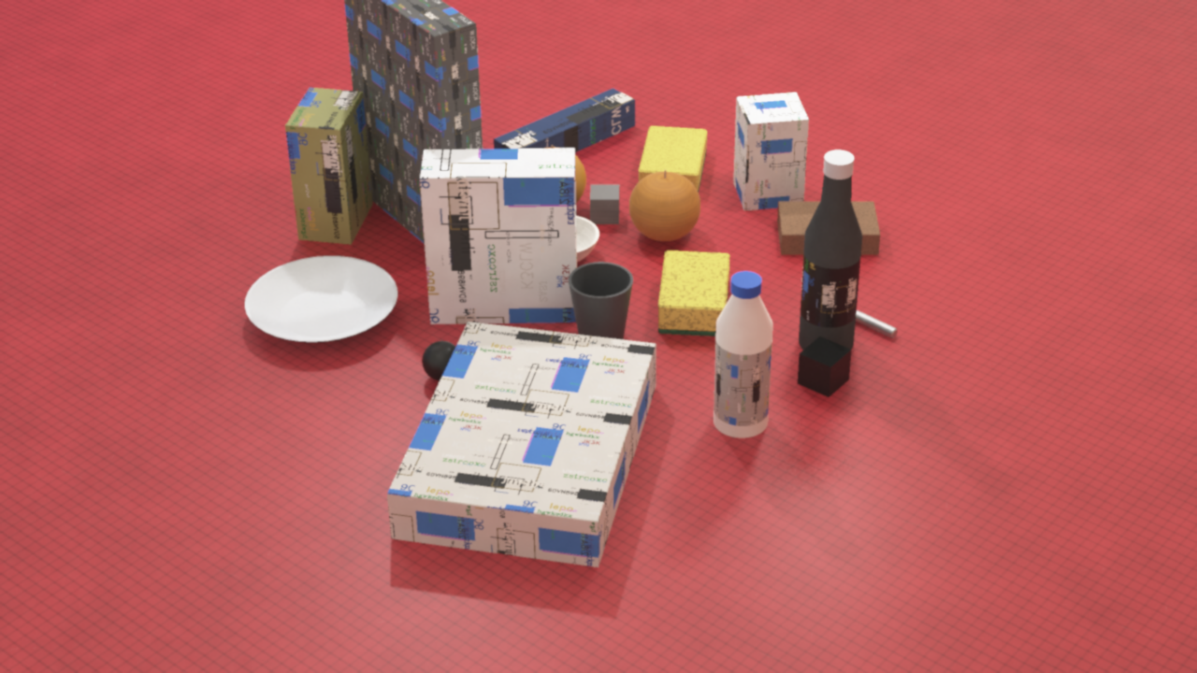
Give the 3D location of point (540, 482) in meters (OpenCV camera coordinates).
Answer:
(-0.054, 0.138, 1.831)

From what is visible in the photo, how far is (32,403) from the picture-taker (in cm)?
203.5

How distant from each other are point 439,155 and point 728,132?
0.538 meters

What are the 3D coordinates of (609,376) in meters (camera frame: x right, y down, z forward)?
(0.011, 0.040, 1.967)

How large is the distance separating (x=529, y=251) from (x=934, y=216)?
0.529m

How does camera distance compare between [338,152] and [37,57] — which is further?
[37,57]

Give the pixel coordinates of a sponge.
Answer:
(674, 152)

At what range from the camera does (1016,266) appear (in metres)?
2.226

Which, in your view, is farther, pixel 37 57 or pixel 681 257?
pixel 37 57

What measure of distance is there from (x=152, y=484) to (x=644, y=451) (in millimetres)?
490

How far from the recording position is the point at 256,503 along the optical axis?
1899 millimetres

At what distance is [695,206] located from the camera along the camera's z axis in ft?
7.364

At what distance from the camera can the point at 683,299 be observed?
2.112m

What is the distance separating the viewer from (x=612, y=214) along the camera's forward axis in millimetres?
2302

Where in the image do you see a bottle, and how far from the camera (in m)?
(831, 259), 2.012 m

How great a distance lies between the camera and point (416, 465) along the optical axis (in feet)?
6.081

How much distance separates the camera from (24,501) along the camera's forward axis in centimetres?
190.5

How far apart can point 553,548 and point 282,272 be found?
56.1 centimetres

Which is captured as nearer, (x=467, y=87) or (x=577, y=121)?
(x=467, y=87)
